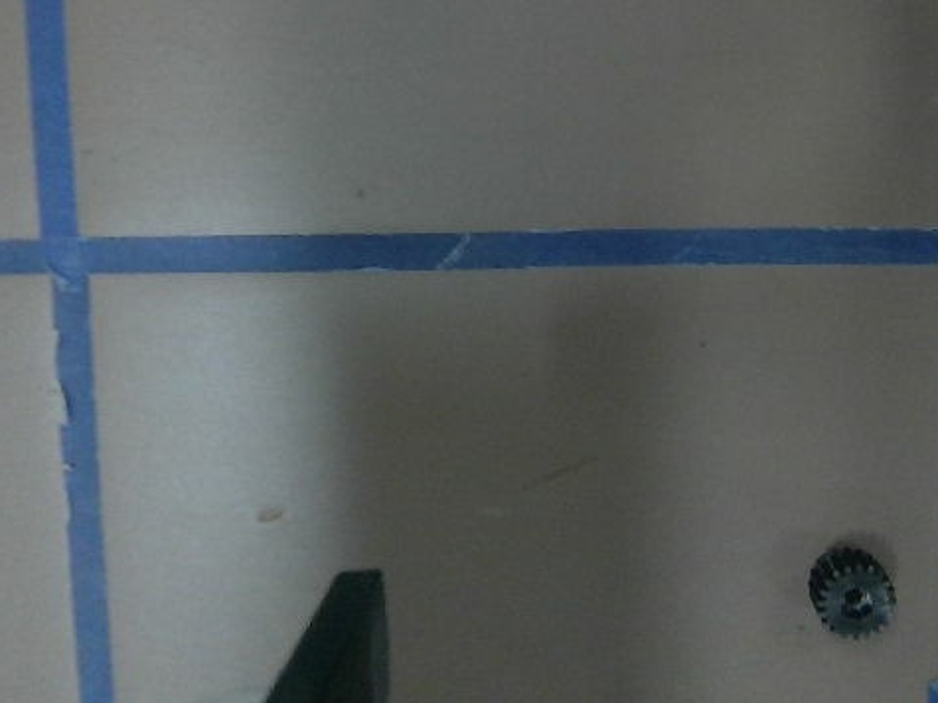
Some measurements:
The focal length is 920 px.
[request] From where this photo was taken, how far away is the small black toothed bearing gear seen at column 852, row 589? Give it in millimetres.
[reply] 255 mm
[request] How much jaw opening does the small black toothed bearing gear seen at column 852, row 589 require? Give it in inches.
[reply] 0.9 in
